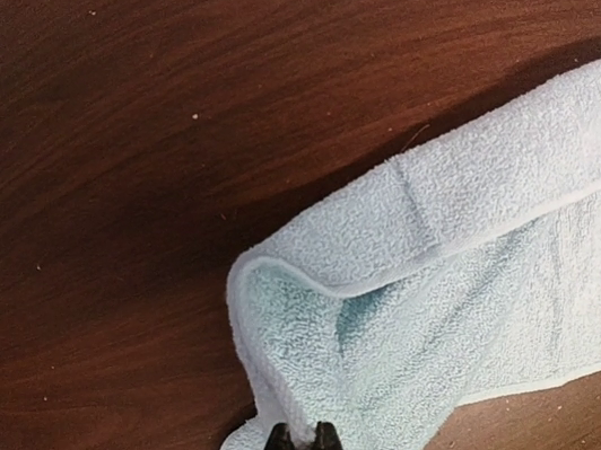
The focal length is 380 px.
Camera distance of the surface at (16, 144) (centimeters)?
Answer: 19.3 cm
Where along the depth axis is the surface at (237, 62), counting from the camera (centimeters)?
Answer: 19.2 cm
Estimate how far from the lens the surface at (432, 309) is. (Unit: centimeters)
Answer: 18.3 cm
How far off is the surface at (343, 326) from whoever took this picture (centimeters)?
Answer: 18.3 cm
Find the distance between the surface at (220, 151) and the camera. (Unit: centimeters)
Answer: 19.1 cm
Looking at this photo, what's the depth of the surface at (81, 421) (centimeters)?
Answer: 18.8 cm
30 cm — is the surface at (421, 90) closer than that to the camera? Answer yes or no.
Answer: yes
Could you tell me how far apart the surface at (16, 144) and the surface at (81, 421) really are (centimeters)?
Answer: 18.0 cm
